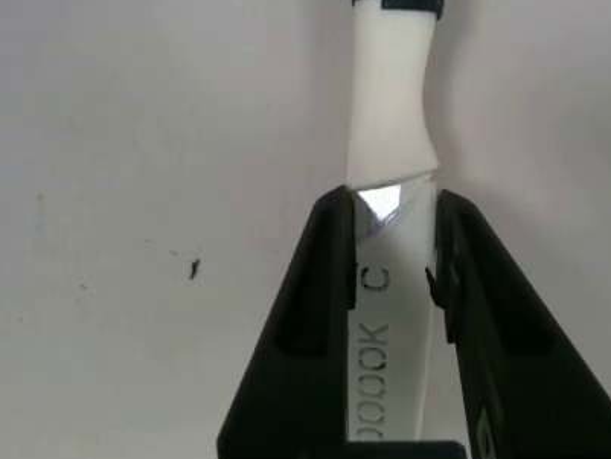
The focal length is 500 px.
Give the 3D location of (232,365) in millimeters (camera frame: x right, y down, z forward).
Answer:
(-22, 41, 153)

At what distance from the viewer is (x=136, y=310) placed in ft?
0.501

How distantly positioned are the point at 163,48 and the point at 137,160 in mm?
31

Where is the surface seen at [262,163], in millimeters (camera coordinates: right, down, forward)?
(-11, -18, 139)

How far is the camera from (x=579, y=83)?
0.411 ft

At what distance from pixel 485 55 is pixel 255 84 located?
6.2 cm

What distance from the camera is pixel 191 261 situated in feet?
0.484

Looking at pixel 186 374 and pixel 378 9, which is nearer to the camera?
pixel 378 9

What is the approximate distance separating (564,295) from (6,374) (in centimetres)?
17.0

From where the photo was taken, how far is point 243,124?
0.450ft

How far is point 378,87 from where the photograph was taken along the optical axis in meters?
0.115

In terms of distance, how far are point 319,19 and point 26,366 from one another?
13.4cm

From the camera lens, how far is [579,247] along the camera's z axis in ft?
0.443

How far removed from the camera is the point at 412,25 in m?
0.110

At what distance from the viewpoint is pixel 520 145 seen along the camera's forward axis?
0.131 m

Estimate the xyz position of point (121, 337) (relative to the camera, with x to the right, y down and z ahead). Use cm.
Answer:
(-5.4, 3.2, 15.5)

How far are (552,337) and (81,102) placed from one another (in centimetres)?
12.9

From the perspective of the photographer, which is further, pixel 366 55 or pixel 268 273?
pixel 268 273

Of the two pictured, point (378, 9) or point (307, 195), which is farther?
point (307, 195)

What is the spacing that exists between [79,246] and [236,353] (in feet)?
0.179

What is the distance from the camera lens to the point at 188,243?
0.480 ft
